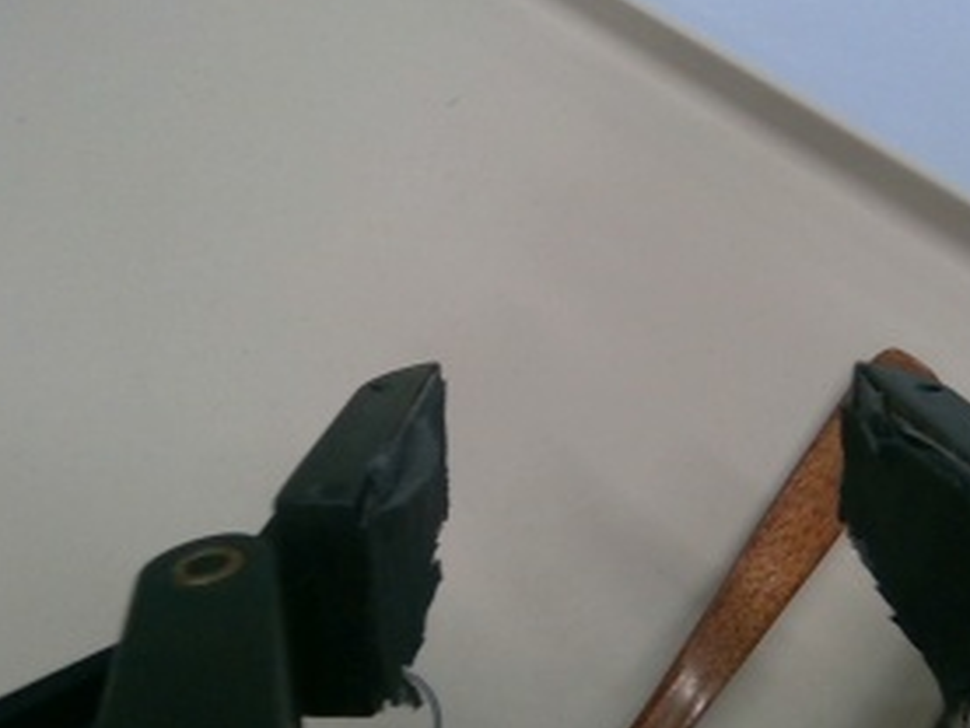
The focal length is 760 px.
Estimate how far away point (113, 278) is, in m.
0.187
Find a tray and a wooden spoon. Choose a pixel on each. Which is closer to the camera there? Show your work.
Tray: pixel (222, 194), depth ≈ 19.7 cm
Wooden spoon: pixel (796, 533), depth ≈ 15.2 cm
Depths: 15.2 < 19.7
Closer: wooden spoon
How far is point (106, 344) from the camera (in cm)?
17.9
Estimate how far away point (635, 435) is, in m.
0.167
